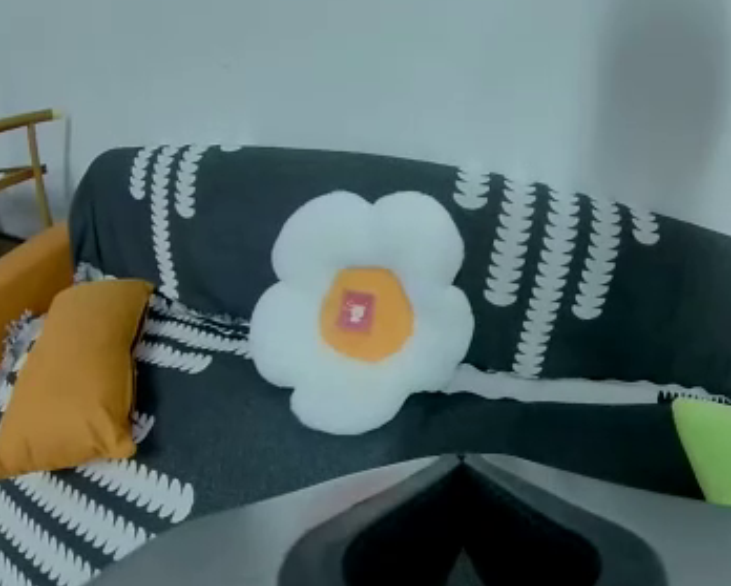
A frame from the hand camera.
What's the camera's distance to the flower pillow at (358, 309)? No need to be exact. Reply in plain English. The camera is 394 mm from the flower pillow at (358, 309).
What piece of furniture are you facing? A sofa with a patterned cover
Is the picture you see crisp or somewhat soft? Somewhat soft and blurry
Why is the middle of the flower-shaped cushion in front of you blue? The middle of the flower-shaped cushion is not blue; it is orange.
Does pixel (246, 324) or pixel (324, 229) sit farther from the camera? Reply in plain English. pixel (246, 324)
